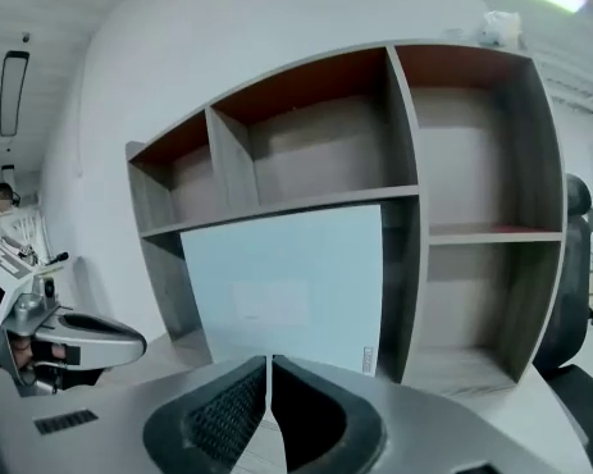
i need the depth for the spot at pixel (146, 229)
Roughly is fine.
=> 45 centimeters.
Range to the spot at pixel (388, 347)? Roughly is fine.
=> 40 centimeters.
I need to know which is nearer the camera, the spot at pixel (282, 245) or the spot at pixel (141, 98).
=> The spot at pixel (282, 245).
